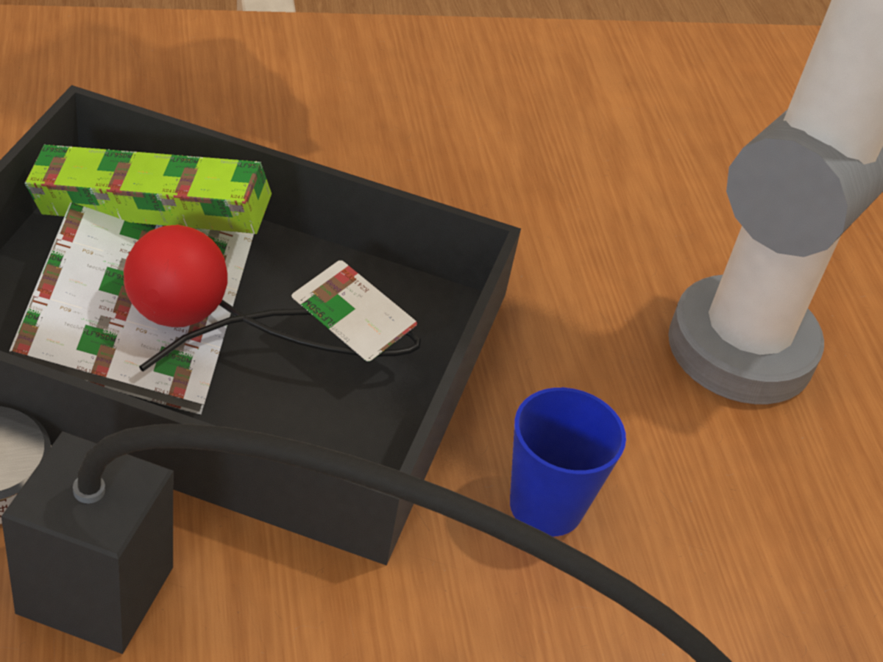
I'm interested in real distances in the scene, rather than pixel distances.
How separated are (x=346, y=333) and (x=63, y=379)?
0.216 m

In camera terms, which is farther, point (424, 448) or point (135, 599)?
point (424, 448)

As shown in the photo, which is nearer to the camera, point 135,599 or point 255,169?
point 135,599

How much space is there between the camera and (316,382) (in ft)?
3.493

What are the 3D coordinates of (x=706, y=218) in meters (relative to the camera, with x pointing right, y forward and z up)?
(0.246, 1.279, 0.105)

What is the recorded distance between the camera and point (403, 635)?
920mm

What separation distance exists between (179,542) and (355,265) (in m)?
0.314

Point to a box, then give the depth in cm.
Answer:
(151,187), 105.5 cm

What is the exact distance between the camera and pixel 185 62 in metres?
1.336

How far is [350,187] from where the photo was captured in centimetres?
113.3

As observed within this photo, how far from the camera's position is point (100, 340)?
1.019m

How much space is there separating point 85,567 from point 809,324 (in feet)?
2.049

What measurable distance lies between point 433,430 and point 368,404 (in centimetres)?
10.3

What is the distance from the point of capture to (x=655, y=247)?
1239 millimetres

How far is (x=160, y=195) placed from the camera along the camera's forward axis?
1.051m

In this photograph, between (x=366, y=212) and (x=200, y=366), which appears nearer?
(x=200, y=366)

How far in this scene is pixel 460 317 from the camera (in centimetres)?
113.7

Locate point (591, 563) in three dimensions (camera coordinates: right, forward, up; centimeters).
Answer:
(7.9, 73.0, -12.3)
